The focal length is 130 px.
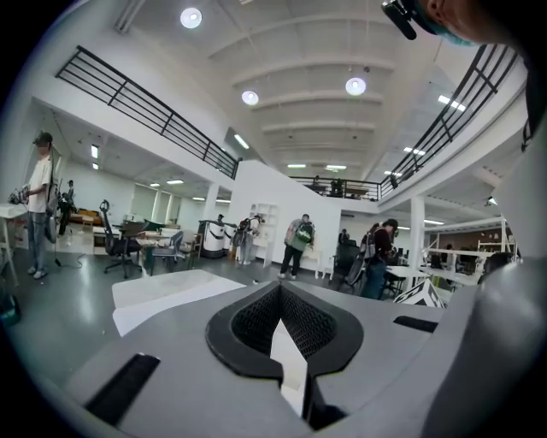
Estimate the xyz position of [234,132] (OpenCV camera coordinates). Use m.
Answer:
(-2.175, -4.454, 5.787)

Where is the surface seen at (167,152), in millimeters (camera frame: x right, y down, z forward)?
(-2726, -1636, 2442)

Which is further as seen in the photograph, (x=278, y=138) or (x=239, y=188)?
(x=278, y=138)

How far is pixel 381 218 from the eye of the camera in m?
4.861

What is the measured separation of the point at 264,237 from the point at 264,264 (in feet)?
2.905

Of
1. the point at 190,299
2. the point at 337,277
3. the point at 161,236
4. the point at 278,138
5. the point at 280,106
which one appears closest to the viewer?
the point at 190,299

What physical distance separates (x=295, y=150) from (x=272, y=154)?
144.9 cm

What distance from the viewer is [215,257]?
3413 millimetres

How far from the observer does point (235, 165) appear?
5123 mm

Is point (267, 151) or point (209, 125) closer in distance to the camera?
point (209, 125)

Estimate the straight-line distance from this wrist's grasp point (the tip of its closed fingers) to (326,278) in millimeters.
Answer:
3788

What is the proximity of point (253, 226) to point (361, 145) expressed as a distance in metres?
6.771

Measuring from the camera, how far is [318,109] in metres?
4.384

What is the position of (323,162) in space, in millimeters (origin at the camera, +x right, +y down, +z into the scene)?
(3039, -3615, 7792)

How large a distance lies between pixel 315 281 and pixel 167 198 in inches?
331.75

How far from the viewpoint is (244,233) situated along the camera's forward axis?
11.171 ft

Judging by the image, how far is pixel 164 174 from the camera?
389.7 cm

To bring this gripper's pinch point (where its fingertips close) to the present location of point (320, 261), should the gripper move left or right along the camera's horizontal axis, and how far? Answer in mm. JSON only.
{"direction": "right", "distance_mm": 1293}

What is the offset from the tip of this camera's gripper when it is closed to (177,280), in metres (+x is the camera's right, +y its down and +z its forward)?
(-0.630, 0.334, 0.538)

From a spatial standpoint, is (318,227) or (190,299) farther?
(318,227)

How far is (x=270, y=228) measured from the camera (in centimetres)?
410.7

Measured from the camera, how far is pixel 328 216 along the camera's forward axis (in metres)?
3.765

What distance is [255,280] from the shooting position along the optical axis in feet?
8.448

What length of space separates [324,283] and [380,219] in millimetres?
4280

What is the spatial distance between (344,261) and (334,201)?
2.666 m

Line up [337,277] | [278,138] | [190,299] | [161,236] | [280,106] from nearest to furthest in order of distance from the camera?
[190,299]
[161,236]
[337,277]
[280,106]
[278,138]

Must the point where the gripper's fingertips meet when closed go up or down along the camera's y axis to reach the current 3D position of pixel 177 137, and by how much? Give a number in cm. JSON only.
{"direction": "up", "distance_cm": 222.5}
